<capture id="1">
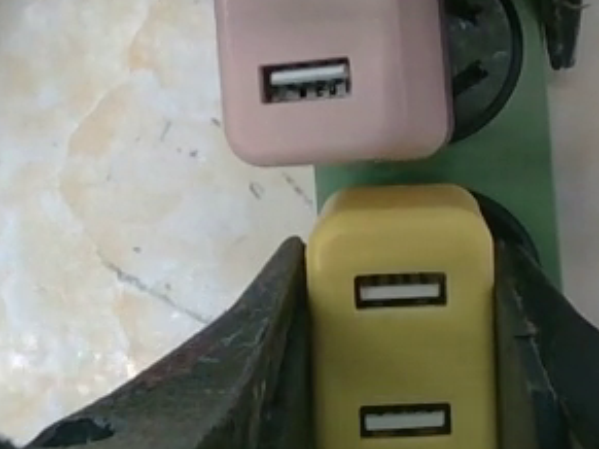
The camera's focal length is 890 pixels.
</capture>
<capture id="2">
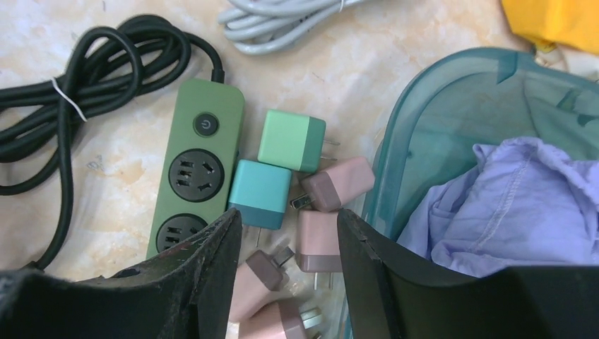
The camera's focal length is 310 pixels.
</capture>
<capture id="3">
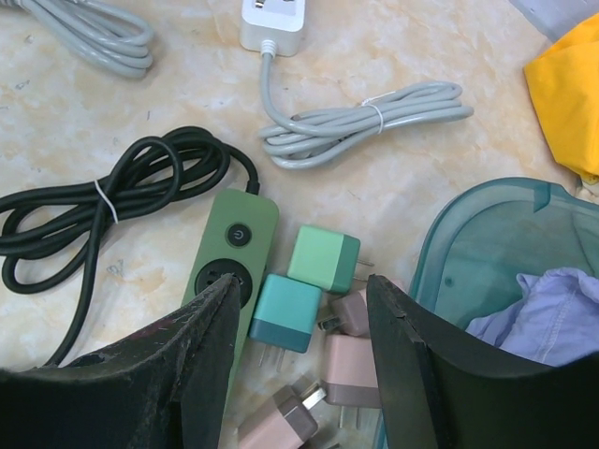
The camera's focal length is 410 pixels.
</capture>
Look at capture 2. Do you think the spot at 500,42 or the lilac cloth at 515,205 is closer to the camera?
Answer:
lilac cloth at 515,205
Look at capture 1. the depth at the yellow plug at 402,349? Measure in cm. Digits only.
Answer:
12.1
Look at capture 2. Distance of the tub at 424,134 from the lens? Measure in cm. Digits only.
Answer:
26.5
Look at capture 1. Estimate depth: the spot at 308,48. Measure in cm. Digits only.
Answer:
11.6
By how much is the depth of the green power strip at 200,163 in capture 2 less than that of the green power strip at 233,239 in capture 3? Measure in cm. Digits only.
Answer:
6.6
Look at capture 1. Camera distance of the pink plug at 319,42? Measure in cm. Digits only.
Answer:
11.6
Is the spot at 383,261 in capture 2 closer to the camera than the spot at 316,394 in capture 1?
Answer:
Yes.
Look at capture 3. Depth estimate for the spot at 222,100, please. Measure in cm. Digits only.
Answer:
32.6
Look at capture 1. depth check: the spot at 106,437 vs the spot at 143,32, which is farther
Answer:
spot at 143,32
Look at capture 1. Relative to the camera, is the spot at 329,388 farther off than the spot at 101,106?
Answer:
No.
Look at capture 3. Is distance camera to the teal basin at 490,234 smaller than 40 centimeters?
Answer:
Yes.
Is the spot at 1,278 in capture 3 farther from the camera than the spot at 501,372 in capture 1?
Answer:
Yes.
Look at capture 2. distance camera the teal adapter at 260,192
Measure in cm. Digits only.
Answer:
21.8
